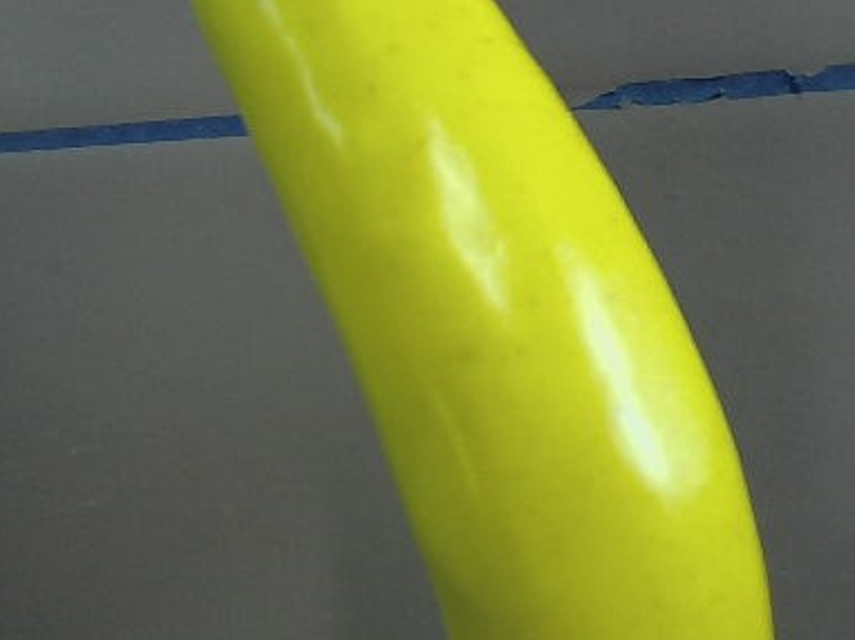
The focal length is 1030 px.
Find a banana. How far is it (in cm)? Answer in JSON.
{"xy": [553, 430], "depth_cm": 11.4}
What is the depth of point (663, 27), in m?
0.413
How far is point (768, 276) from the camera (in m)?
0.391
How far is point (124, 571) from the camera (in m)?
0.460
